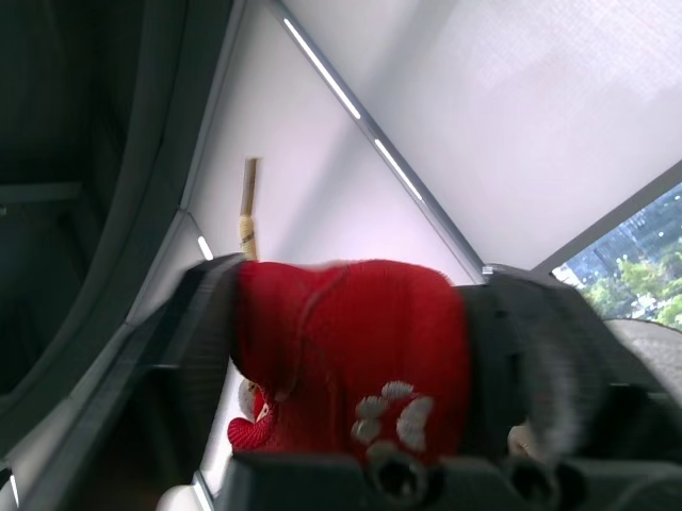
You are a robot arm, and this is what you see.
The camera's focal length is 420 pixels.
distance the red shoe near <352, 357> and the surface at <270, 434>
approx. 2.7 cm

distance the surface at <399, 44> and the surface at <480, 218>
approx. 47.7 cm

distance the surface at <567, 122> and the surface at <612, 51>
approx. 13.7 cm

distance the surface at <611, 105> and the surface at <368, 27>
approx. 62.3 cm

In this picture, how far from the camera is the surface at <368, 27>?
approx. 108.5 cm

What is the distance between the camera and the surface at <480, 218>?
approx. 97.2 cm

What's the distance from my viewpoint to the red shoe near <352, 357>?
approx. 8.6 cm

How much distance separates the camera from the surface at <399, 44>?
approx. 102.8 cm

